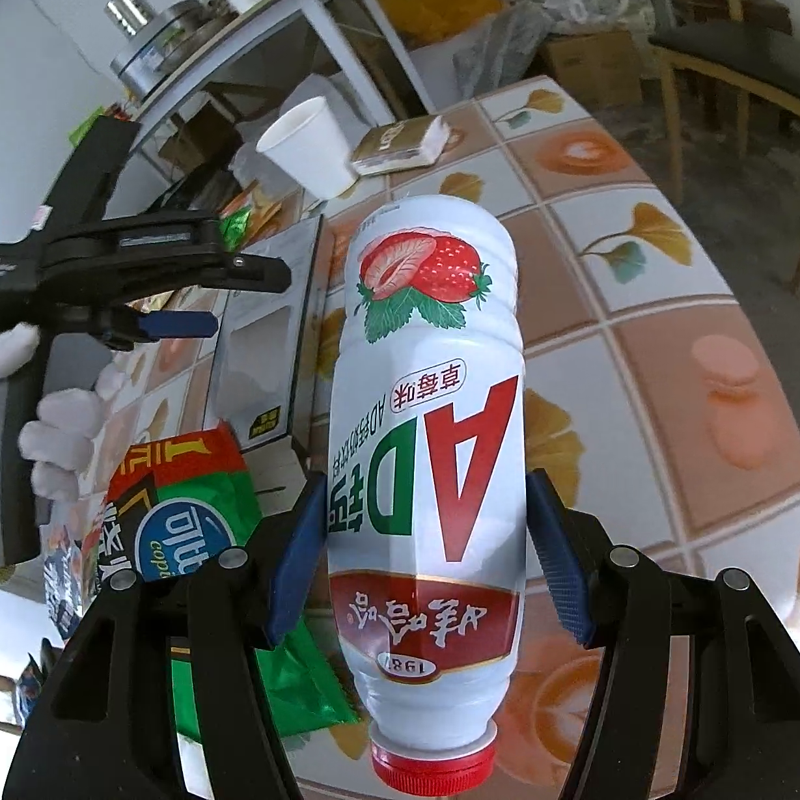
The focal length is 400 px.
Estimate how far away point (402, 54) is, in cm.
90.7
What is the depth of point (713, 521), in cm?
12.1
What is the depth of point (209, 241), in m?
0.15
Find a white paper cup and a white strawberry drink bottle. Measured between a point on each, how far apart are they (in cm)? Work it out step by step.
White paper cup: at (308, 143), depth ≈ 27.3 cm
White strawberry drink bottle: at (427, 510), depth ≈ 9.3 cm
Offset across the image ≈ 24.5 cm
Depth offset = 27.3 - 9.3 = 18.0 cm
Total distance = sqrt(offset across the image^2 + depth offset^2) = sqrt(24.5^2 + 18.0^2) = 30.4 cm
